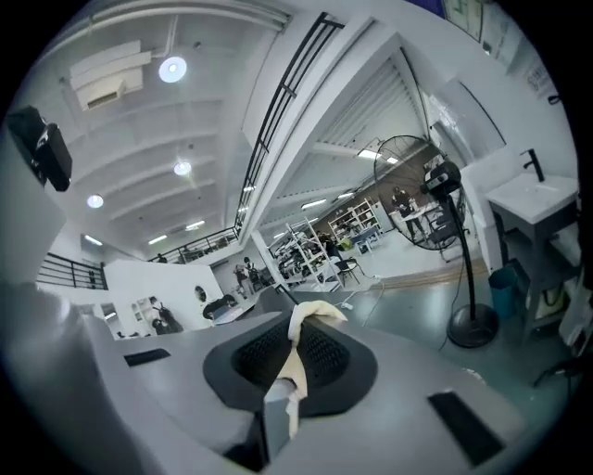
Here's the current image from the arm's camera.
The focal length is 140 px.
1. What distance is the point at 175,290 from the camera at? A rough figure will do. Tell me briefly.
3.3 m.
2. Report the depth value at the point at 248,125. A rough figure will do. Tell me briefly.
Roughly 2.9 m.
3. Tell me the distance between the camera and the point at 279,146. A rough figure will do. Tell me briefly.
2.0 m from the camera.
